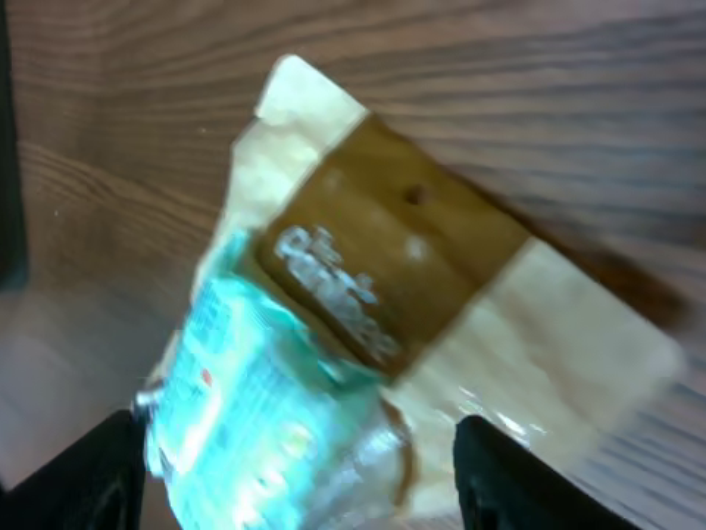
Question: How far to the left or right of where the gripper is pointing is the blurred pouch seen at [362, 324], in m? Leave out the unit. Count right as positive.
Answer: 0.015

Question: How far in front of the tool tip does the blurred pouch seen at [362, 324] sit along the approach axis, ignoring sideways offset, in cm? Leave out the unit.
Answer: 5.3

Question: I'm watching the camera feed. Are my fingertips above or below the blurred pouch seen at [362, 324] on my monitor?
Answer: below

